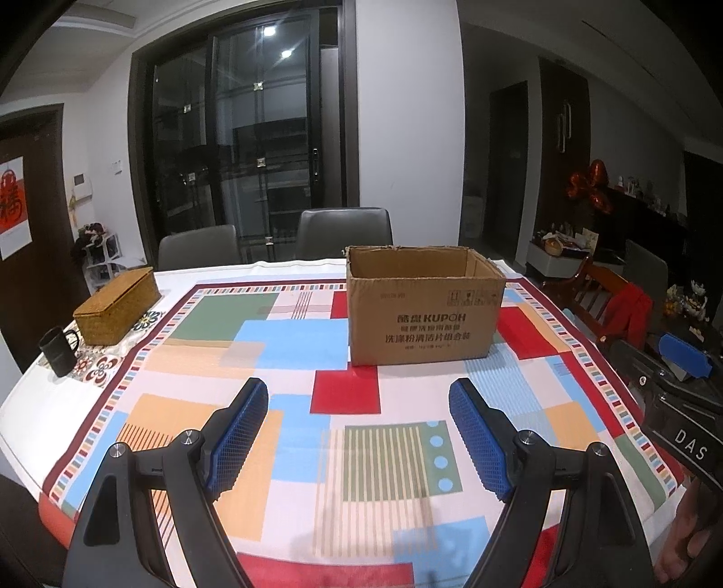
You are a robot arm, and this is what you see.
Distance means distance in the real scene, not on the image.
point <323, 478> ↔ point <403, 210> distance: 1.45 m
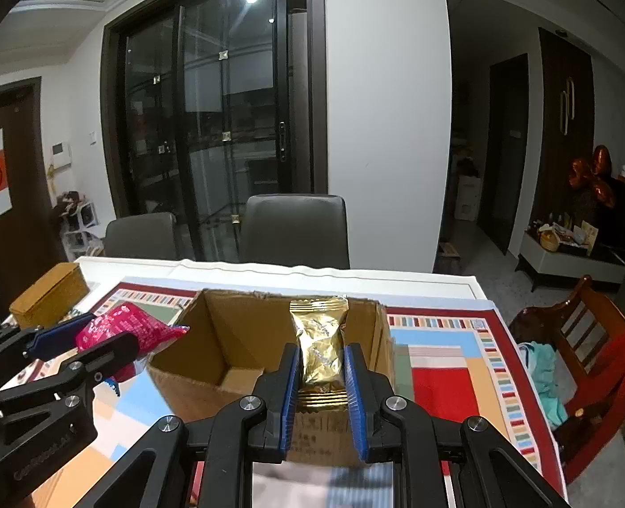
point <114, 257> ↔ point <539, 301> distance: 2.66 m
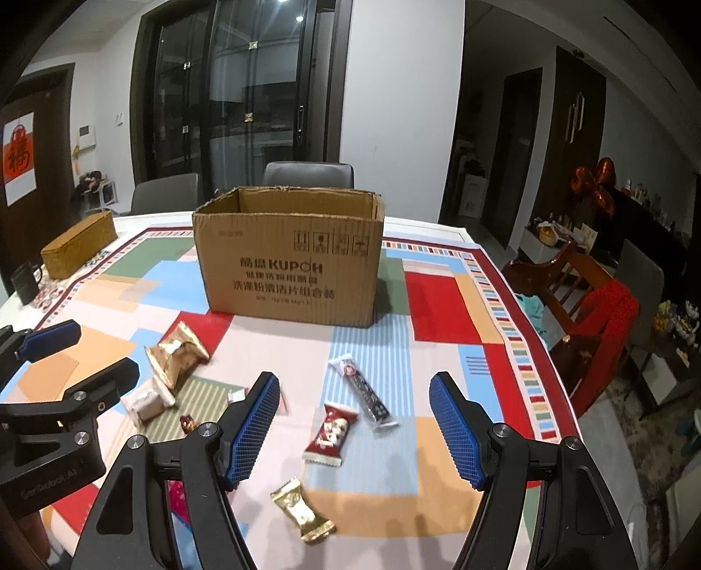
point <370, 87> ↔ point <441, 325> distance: 1.31 m
